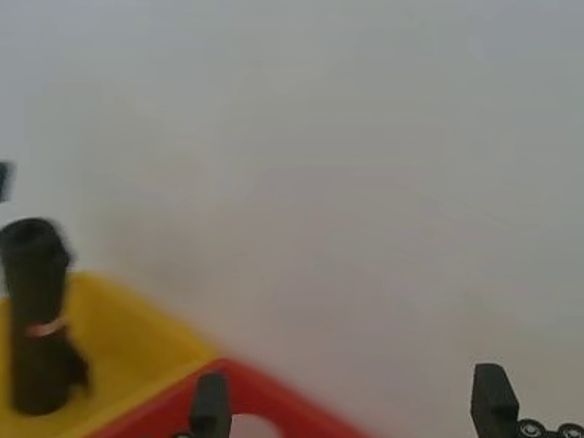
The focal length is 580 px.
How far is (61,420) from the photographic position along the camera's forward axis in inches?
18.28

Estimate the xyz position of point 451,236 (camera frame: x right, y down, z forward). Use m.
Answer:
(0.099, 0.011, 0.356)

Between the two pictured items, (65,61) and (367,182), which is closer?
(367,182)

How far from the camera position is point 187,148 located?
468mm

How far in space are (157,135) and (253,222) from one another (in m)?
0.111

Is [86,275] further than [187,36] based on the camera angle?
Yes

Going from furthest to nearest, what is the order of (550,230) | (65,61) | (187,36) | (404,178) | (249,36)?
(65,61) > (187,36) > (249,36) > (404,178) > (550,230)

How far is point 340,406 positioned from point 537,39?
296mm

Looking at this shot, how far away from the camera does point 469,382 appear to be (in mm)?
376

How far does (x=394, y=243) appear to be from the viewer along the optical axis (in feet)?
1.256

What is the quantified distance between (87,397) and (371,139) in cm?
32.2

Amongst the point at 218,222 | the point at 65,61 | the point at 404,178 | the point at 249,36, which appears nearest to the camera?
the point at 404,178

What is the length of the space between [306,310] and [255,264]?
0.056 metres

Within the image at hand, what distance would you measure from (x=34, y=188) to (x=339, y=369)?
36.2 cm

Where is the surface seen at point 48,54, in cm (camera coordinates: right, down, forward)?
(-21.2, -14.3, 53.0)

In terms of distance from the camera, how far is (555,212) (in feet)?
1.034

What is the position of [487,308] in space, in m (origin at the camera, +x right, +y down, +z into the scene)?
(0.122, 0.056, 0.355)

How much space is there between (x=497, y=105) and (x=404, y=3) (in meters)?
0.079

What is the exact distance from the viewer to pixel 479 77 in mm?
321

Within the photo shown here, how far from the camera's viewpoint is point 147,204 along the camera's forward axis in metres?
0.513

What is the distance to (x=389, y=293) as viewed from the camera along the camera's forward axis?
15.58 inches

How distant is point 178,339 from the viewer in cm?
48.5
